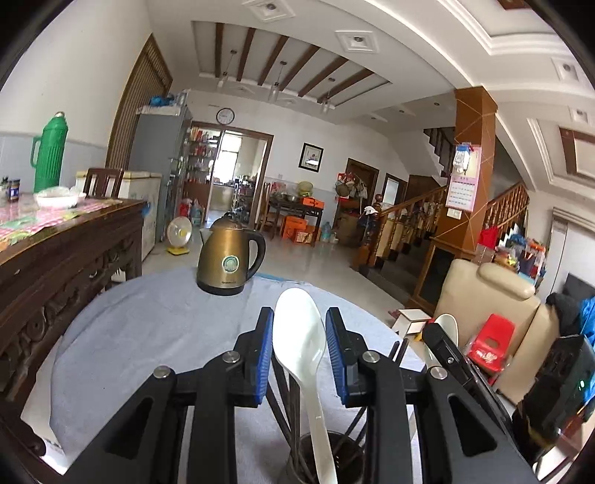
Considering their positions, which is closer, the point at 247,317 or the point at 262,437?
the point at 262,437

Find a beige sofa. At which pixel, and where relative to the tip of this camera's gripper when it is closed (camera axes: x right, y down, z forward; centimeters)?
(487, 298), offset (148.6, 29.3, 116.0)

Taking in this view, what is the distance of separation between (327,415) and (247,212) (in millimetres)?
4808

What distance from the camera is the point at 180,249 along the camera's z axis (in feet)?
8.243

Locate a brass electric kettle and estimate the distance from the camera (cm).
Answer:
(228, 260), 62.8 cm

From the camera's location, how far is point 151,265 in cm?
195.9

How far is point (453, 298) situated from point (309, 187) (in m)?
3.653

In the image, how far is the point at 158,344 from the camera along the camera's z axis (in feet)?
1.225

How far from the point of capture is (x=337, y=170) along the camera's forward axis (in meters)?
4.914

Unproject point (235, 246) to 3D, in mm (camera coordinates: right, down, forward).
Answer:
(-174, -26, 640)

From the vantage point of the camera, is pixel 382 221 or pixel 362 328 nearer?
pixel 362 328

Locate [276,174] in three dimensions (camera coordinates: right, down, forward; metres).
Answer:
(-0.425, -1.696, 4.527)

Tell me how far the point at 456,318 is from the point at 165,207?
335.7 centimetres

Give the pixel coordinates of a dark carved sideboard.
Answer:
(55,260)

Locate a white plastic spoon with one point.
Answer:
(299, 335)

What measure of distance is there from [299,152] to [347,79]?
2.121 m

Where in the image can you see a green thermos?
(50, 152)

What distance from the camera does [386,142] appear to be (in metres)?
5.022

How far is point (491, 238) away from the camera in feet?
7.785

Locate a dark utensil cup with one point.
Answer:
(348, 470)

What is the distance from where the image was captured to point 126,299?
0.467m

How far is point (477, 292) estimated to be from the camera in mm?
1393

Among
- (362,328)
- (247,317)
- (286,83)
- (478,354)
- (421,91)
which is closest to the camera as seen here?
(247,317)
